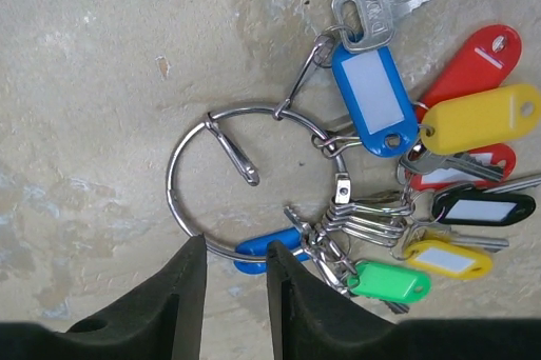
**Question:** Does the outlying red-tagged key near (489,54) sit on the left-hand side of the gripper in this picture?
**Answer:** no

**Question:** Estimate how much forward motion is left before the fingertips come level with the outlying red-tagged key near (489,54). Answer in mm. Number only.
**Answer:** 61

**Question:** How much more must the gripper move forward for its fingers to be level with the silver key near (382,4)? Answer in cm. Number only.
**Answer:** 7.0

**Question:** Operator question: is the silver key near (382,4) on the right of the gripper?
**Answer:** yes

